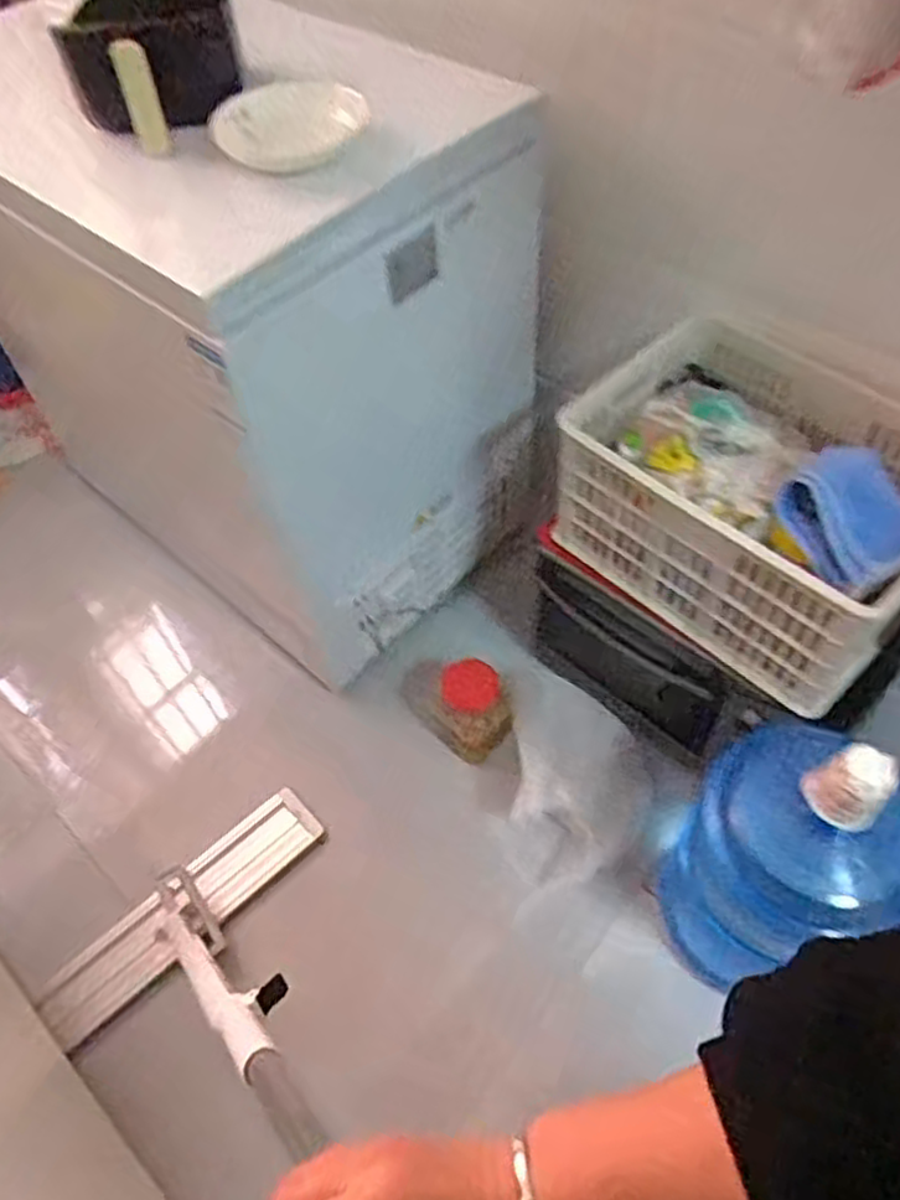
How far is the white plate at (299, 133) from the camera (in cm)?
93.4
